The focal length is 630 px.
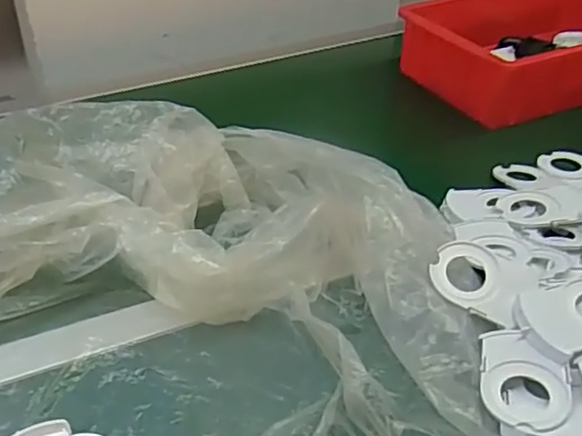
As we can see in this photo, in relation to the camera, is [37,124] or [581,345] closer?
[581,345]

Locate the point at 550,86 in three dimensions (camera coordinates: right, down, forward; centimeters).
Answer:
(28.7, -14.5, 74.6)

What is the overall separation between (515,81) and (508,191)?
0.162 meters

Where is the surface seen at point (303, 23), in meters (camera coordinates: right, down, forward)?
(0.020, -0.385, 1.277)

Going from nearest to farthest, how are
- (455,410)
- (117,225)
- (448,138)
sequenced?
(455,410) → (117,225) → (448,138)

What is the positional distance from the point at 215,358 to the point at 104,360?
84 millimetres

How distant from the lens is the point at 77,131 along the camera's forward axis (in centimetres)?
55.4

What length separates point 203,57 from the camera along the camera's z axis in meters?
1.249

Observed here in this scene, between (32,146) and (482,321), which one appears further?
(32,146)

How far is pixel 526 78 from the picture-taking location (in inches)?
28.32

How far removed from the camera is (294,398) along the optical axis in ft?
1.448

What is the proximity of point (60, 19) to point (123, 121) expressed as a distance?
2.130ft

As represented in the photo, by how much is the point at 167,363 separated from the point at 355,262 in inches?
6.72

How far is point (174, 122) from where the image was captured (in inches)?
21.95

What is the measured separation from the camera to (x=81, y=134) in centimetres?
55.1

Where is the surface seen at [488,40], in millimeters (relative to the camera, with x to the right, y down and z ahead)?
(254, -230, 864)

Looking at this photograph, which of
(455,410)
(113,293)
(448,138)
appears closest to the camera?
(455,410)

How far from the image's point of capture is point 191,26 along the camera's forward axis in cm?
122.5

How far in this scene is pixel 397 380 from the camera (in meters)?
0.461

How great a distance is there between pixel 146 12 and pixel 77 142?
0.709m

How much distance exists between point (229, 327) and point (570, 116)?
493 mm

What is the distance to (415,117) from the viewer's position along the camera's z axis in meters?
0.935

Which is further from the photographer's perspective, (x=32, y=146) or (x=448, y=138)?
(x=448, y=138)
